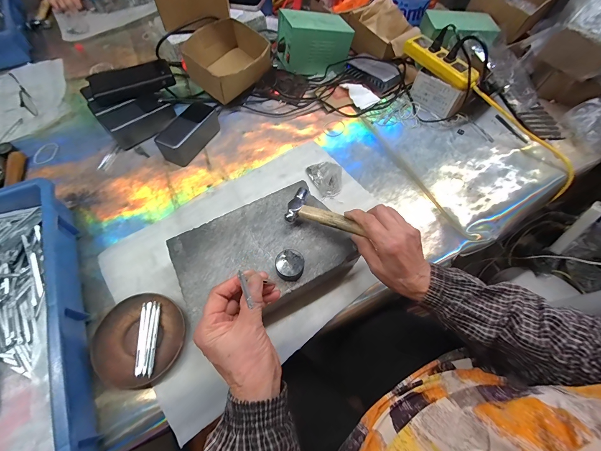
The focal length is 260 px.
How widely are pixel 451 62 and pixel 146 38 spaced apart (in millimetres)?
786

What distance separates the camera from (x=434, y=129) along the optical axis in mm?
606

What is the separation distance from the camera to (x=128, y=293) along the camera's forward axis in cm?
39.1

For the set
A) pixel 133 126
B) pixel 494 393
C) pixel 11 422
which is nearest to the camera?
pixel 494 393

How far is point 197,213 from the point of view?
45.5cm

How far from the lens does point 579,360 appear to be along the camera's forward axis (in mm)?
276

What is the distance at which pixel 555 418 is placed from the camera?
0.200m

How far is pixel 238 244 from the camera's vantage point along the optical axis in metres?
0.376

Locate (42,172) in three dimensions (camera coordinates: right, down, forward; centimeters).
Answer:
(-48.7, -9.9, 49.9)

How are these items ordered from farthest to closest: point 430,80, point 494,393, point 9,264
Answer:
point 430,80 → point 9,264 → point 494,393

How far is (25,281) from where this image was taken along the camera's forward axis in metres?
0.367

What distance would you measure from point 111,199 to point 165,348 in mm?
293

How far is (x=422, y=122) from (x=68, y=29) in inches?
38.70

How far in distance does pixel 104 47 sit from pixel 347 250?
0.858 metres

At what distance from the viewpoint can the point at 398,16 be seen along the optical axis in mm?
684

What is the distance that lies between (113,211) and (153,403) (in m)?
0.312

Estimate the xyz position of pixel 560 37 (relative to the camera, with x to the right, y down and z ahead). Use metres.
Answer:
(0.555, -0.400, 0.565)

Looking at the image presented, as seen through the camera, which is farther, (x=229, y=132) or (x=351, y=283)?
(x=229, y=132)

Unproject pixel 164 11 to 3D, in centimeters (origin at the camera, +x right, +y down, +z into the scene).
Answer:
(-28.7, -45.3, 56.0)

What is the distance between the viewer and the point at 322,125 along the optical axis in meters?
0.580

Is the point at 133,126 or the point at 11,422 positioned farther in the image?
the point at 133,126

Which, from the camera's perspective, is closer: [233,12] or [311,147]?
[311,147]

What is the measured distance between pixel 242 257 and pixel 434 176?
415 millimetres
